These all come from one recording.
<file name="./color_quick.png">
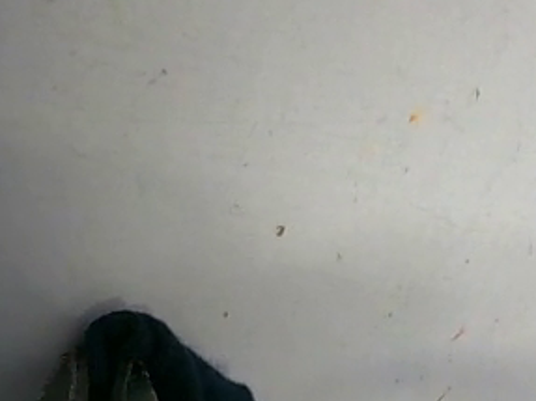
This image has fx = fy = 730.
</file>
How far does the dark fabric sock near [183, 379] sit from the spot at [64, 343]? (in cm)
2.8
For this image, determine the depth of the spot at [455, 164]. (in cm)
20.4
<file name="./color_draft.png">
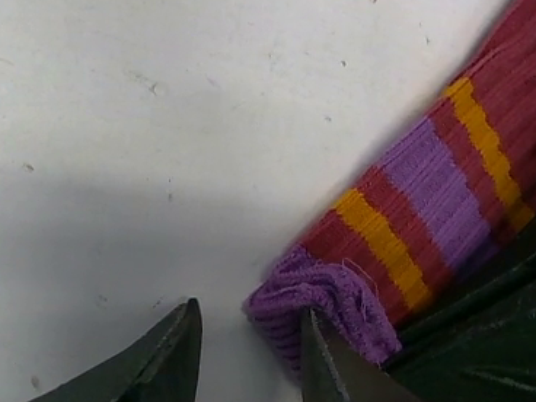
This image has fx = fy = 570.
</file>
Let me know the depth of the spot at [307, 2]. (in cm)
16.5
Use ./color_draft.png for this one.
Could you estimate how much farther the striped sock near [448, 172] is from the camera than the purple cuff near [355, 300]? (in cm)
2.6
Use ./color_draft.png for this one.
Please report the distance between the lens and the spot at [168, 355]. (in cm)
10.4
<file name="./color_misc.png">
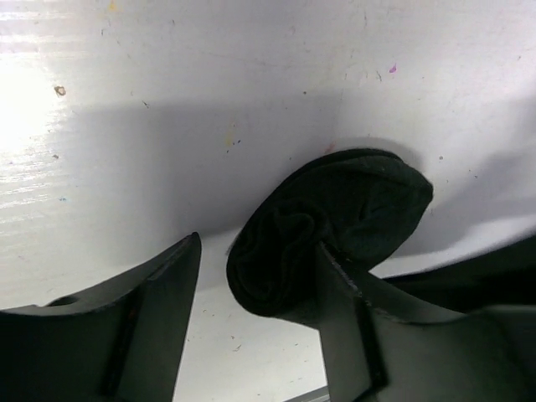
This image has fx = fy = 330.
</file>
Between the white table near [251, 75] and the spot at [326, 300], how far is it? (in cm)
8.2
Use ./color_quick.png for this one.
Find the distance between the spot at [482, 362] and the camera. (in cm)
26.8
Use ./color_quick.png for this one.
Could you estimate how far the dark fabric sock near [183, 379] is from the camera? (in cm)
15.5
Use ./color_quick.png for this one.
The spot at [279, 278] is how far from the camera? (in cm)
17.6
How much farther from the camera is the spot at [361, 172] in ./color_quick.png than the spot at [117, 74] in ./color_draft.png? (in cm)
4.1
